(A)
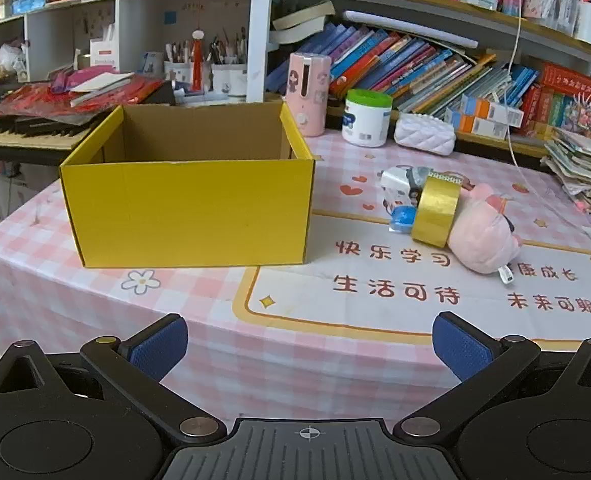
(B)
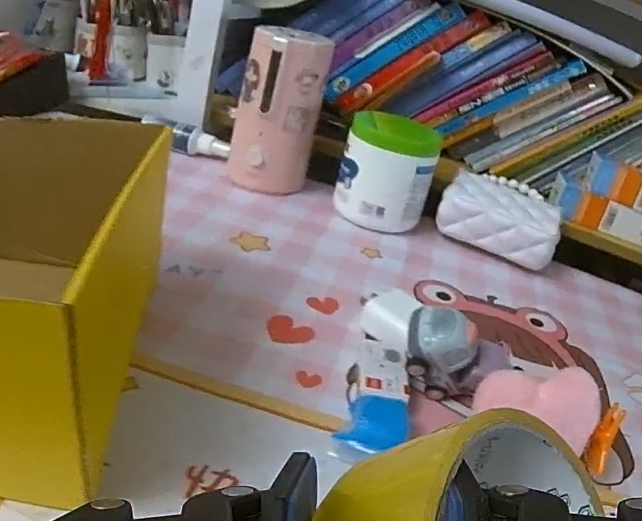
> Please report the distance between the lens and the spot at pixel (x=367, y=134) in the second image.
Roughly 57.6 centimetres.
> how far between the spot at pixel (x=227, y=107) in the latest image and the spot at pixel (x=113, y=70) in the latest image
approx 26.8 centimetres
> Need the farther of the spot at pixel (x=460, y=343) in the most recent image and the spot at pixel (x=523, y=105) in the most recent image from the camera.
The spot at pixel (x=523, y=105) in the most recent image, I'd say.
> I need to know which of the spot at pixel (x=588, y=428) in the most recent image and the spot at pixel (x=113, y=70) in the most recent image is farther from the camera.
The spot at pixel (x=113, y=70) in the most recent image is the farther one.
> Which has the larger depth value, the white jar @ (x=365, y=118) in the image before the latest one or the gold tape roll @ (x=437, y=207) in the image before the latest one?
It's the white jar.
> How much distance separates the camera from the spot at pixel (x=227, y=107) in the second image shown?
The spot at pixel (x=227, y=107) in the second image shown sits about 72.0 centimetres away.
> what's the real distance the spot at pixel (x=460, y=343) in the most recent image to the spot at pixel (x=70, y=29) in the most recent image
It comes to 90.7 centimetres.
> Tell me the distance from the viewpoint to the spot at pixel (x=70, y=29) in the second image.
It's 93.3 centimetres away.
